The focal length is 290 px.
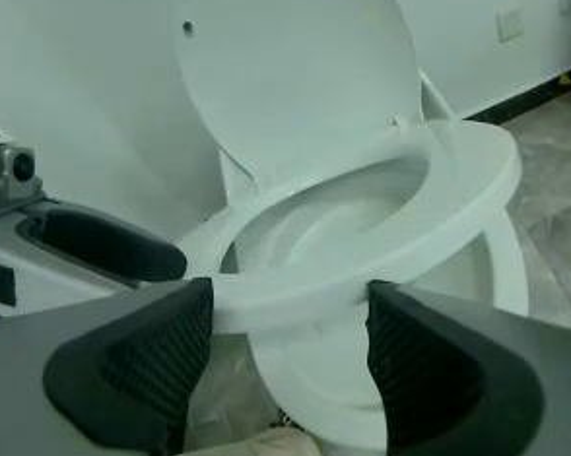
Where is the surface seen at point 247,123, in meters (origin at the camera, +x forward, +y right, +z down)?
(0.476, -0.066, -0.176)

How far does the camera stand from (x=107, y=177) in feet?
3.359

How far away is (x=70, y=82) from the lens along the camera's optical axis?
2.412 feet

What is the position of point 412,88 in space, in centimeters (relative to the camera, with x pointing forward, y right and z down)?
(38.7, 19.8, -20.3)

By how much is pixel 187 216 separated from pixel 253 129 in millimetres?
811

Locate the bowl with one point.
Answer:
(321, 379)

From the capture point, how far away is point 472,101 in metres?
0.758

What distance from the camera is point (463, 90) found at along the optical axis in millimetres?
729

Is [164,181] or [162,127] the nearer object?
[162,127]

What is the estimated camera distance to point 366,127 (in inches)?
17.78

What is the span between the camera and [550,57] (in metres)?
0.618

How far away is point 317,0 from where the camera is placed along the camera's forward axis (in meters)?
0.327

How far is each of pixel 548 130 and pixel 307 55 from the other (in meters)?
0.838

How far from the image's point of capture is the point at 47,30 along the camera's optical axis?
59.9cm

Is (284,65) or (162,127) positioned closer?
(284,65)

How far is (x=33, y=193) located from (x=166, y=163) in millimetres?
890

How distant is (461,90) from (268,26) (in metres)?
0.678

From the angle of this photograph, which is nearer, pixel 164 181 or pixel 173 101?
pixel 173 101
